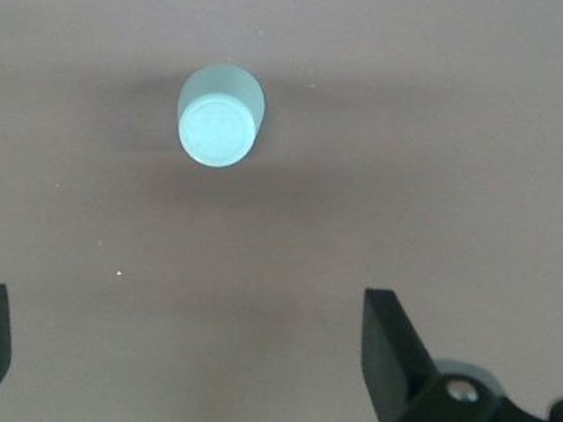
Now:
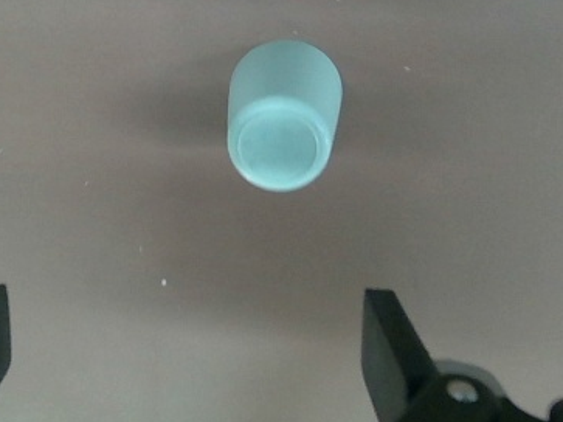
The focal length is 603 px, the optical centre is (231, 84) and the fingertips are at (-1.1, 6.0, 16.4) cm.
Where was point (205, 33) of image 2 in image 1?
[161, 58]
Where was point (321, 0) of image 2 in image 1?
[248, 34]
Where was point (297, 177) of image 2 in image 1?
[230, 155]
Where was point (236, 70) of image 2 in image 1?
[184, 86]
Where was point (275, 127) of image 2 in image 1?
[214, 116]
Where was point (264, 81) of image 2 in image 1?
[206, 86]
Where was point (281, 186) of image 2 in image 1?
[218, 163]
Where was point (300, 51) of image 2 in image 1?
[232, 69]
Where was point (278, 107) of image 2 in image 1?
[217, 101]
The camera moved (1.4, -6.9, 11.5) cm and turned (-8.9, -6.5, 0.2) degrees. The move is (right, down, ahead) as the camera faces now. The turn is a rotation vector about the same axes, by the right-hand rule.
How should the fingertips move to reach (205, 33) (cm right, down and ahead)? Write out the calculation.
In image 1: (161, 58)
Lens distortion: small
Without the rotation = (161, 58) rotated by (8.9, 6.5, -0.2) degrees = (229, -37)
Parallax in y = -37 - 33 = -70 px
Pixels from centre = -37 - 84 = -121 px
Depth = (focal length · move down - pixels from centre · move ahead) / parallax = (603 · (-6.9) - (-121) · 11.5) / (-70) = (-4160.7 - (-1391.5)) / (-70) = -2769.2 / (-70) = 39.6 cm
Right of the camera = (x - centre x) · depth / focal length = (205 - 231) · 39.6 / 603 = -1.7 cm
Down from the camera = (y - centre y) · depth / focal length = (33 - 84) · 39.6 / 603 = -3.3 cm
From the fingertips = (right, down, depth) - fingertips = (-1.7, -3.3, 39.6) - (-1.1, 6.0, 16.4) = (-0.6, -9.3, 23.2) cm
Would closing now pinch that exact spot? no
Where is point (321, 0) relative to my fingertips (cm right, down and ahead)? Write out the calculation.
In image 1: (248, 34)
Lens distortion: small
Without the rotation = (248, 34) rotated by (8.9, 6.5, -0.2) degrees = (318, -64)
Parallax in y = -64 - 0 = -64 px
Pixels from centre = -64 - 84 = -148 px
Depth = (focal length · move down - pixels from centre · move ahead) / parallax = (603 · (-6.9) - (-148) · 11.5) / (-64) = (-4160.7 - (-1702)) / (-64) = -2458.7 / (-64) = 38.4 cm
Right of the camera = (x - centre x) · depth / focal length = (321 - 231) · 38.4 / 603 = 5.7 cm
Down from the camera = (y - centre y) · depth / focal length = (0 - 84) · 38.4 / 603 = -5.3 cm
From the fingertips = (right, down, depth) - fingertips = (5.7, -5.3, 38.4) - (-1.1, 6.0, 16.4) = (6.8, -11.3, 22.0) cm
Would closing now pinch that exact spot? no
